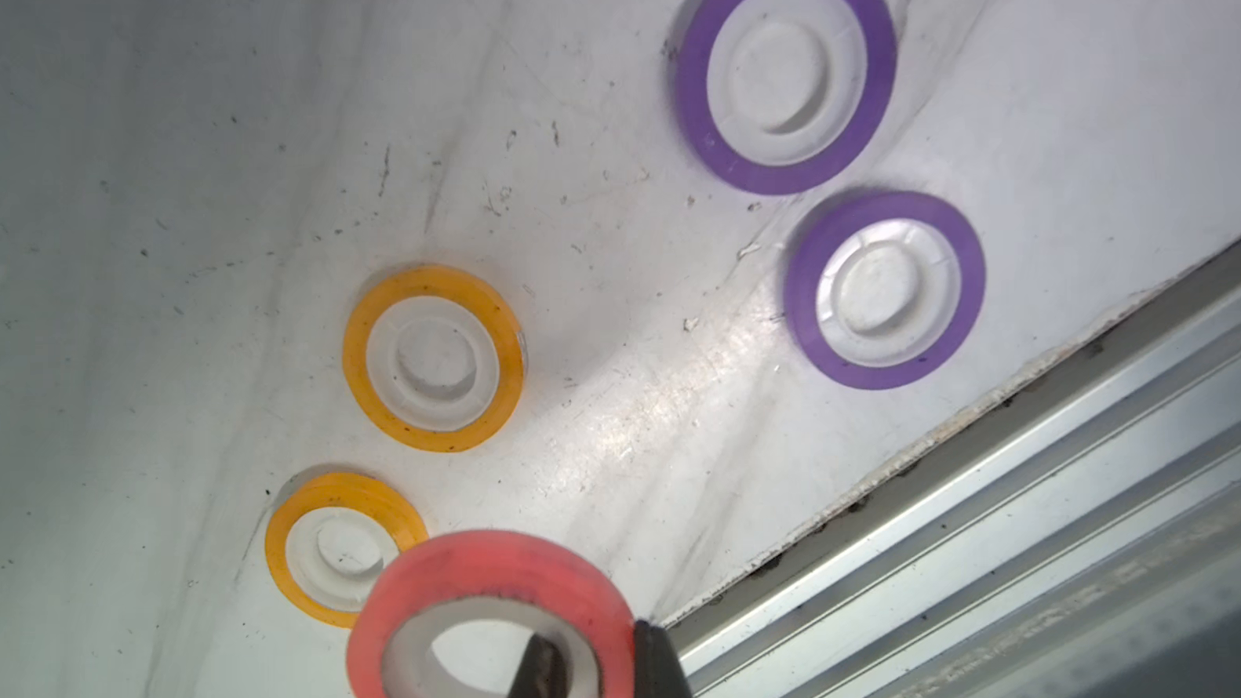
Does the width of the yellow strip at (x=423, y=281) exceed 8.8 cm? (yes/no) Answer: No.
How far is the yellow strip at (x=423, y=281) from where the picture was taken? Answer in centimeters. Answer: 15.0 cm.
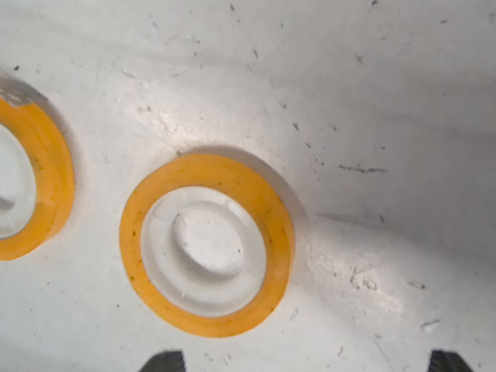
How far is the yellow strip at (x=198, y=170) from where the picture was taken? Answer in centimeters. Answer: 12.1 cm.
